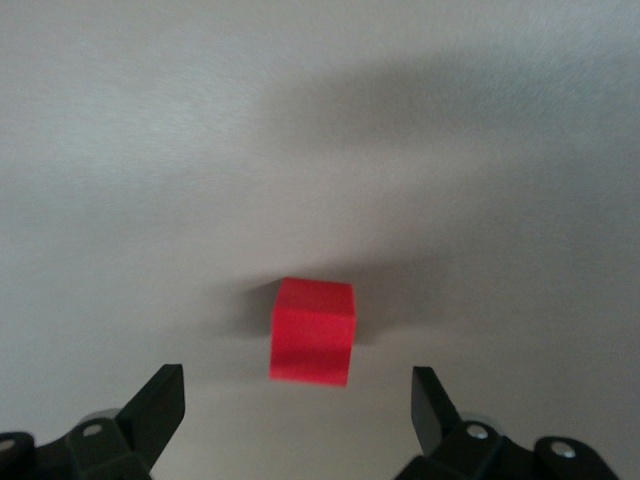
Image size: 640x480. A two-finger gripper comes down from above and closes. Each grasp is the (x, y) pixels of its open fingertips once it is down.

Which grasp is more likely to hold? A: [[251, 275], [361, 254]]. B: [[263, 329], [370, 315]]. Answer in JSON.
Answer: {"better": "B", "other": "slips"}

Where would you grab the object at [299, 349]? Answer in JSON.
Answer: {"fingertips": [[256, 314], [373, 325]]}

